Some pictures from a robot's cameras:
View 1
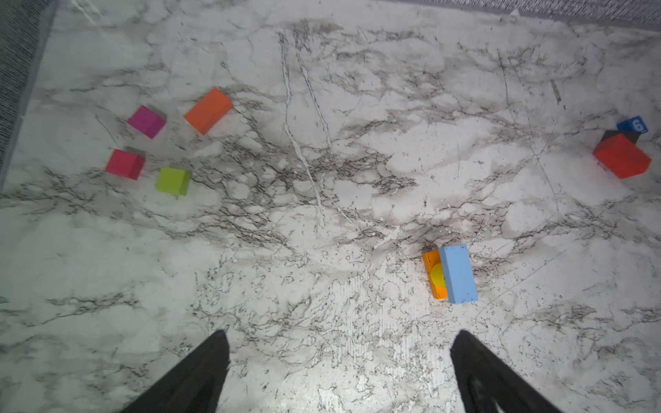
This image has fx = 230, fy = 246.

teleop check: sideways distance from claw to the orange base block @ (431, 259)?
4.9 inches right
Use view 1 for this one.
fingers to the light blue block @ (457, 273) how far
8.6 inches
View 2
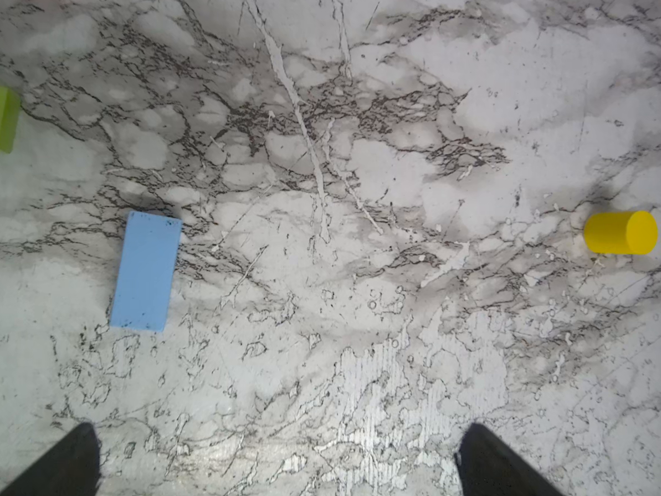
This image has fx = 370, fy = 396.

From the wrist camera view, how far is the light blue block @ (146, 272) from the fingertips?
5.4 inches
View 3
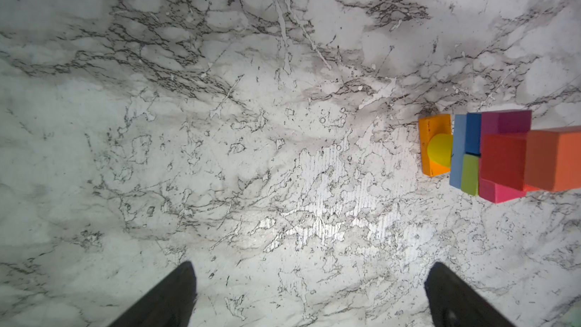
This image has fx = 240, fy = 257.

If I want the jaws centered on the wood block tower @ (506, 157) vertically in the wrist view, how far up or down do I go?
0.4 inches up
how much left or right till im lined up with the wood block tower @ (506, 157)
4.9 inches right
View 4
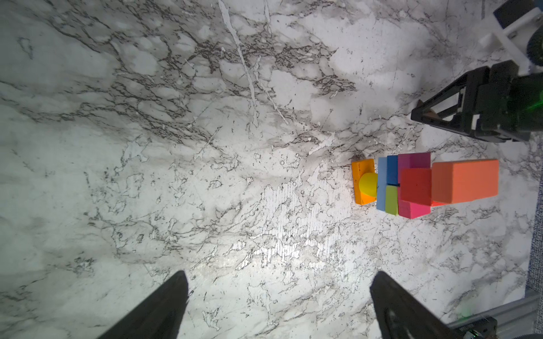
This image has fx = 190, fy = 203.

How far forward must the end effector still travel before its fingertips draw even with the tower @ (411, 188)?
3.5 inches
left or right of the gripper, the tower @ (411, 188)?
Right
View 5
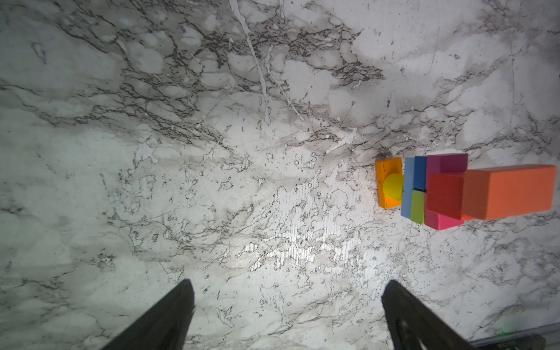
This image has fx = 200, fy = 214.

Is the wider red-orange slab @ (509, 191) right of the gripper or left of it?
Right
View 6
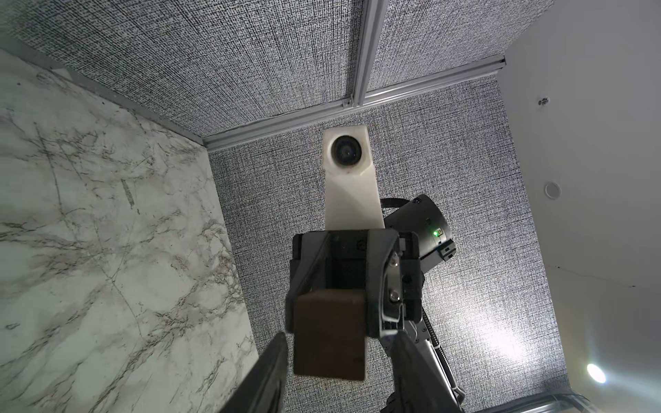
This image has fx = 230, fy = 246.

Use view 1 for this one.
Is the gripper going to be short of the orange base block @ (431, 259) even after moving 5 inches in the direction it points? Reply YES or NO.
YES
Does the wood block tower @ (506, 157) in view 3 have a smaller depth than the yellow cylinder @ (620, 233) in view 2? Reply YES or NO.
YES
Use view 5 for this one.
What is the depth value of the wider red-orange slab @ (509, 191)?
4.9 inches
